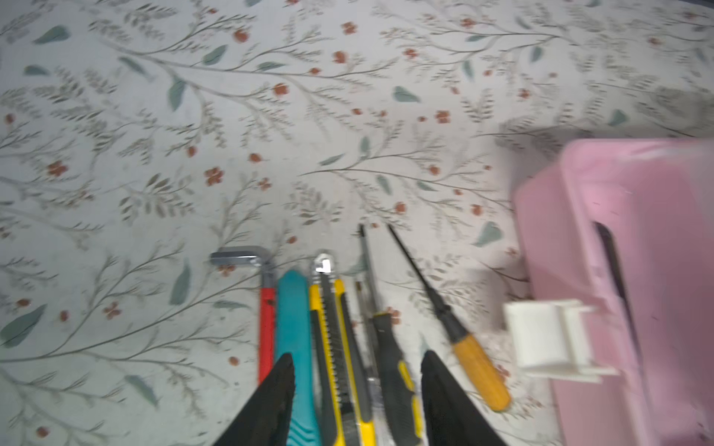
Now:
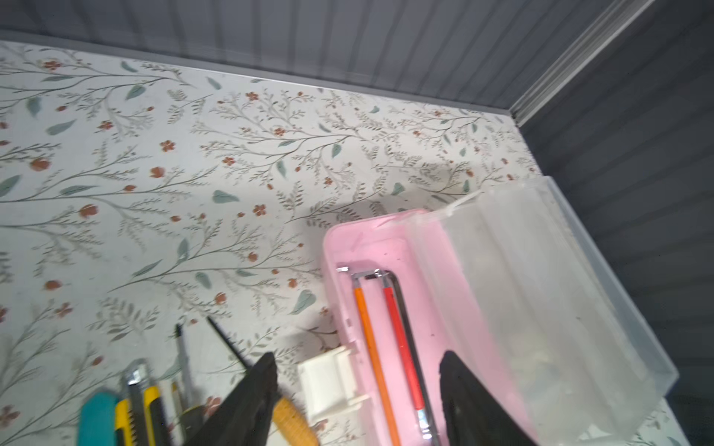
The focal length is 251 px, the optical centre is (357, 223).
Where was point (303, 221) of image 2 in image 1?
[491, 139]
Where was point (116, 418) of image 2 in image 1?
[311, 299]
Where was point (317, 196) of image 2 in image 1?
[509, 111]
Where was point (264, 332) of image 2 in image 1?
[444, 257]
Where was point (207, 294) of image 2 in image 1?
[387, 200]
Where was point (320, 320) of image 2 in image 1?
[507, 262]
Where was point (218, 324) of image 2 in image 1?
[399, 235]
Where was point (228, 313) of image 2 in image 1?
[407, 226]
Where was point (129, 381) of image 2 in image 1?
[317, 268]
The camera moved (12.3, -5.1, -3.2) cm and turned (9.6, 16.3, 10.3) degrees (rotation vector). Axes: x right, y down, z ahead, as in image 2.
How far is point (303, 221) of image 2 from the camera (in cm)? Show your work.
Match in image 1: (491, 139)
Lens distortion: small
Without the rotation = (491, 139) rotated by (-9.6, -16.3, -10.3) degrees = (395, 176)
Shift in x = 395 - 303 = 92 px
Pixels from centre = 395 - 357 = 38 px
Depth = (focal length * move right - pixels from centre * move ahead) / shift = (251 * 12.3 - 38 * (-3.2)) / 92 = (3087.3 - (-121.6)) / 92 = 3208.9 / 92 = 34.9 cm
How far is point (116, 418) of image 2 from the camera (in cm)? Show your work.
Match in image 1: (311, 299)
Lens distortion: small, but non-square pixels can throw off triangulation
Depth by eye: about 20.6 cm
